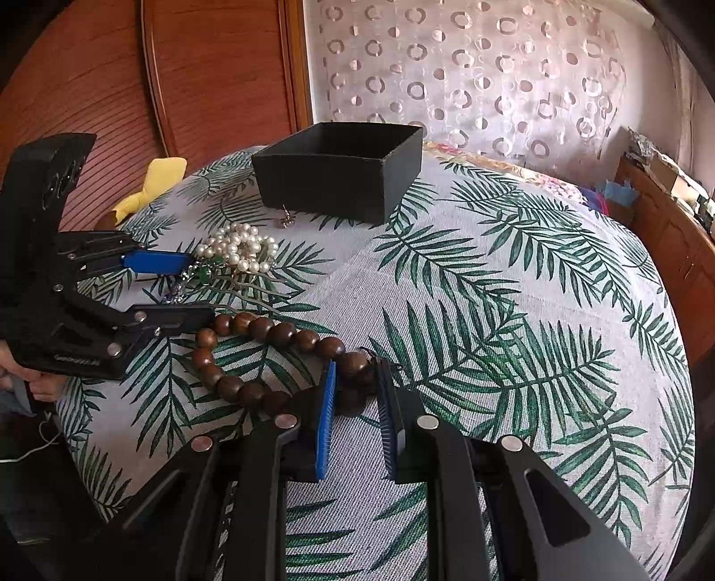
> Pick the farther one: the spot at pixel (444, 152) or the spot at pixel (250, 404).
the spot at pixel (444, 152)
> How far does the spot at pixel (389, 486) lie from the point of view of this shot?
~9.5 cm
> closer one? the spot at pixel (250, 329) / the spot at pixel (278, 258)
the spot at pixel (250, 329)
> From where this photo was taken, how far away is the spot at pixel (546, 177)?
~100.9 cm
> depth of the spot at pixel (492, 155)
~164.2 cm
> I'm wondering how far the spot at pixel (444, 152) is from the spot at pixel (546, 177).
~53.2 cm
